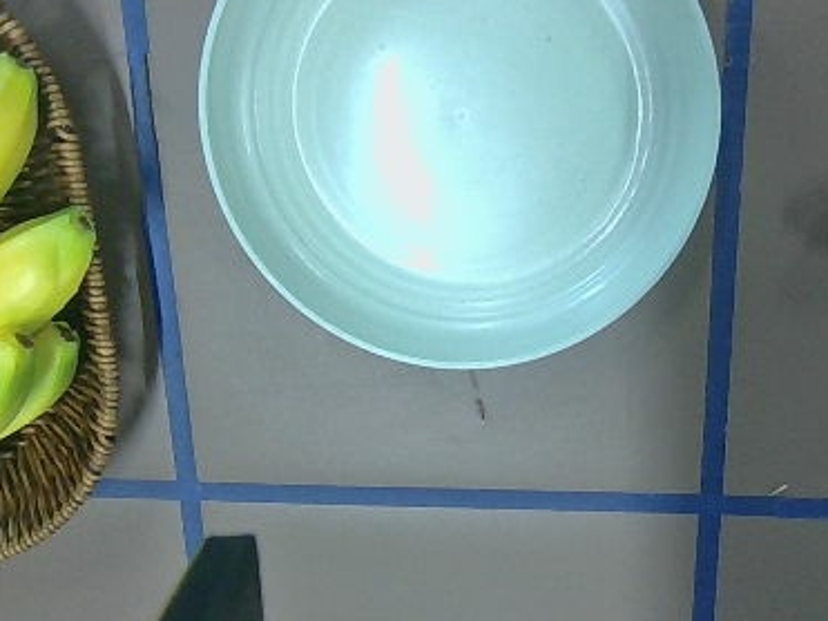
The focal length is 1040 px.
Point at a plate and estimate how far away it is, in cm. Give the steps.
Pixel: (458, 86)
Edges: (199, 104), (719, 104)
Apparent span = 719 - 199 = 520 px
Actual span: about 19.7 cm
Distance = focal length * actual span / apparent span = 1040 * 19.7 / 520 = 39.4 cm
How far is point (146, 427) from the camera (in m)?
0.477
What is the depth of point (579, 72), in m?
0.404
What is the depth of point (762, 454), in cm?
45.5
